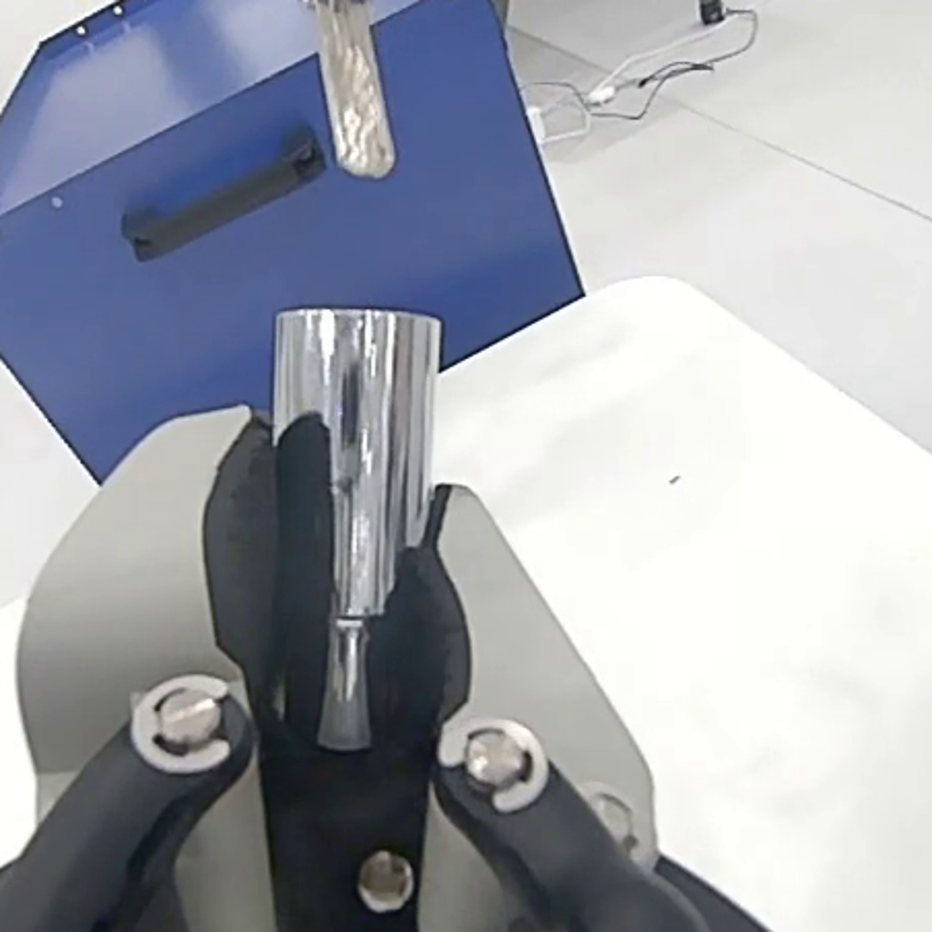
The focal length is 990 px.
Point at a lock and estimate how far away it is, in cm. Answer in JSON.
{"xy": [351, 438], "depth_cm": 11.2}
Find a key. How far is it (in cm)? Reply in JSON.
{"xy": [351, 97], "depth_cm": 13.0}
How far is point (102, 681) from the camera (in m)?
0.092
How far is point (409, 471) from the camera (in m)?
0.113
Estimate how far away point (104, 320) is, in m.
0.693
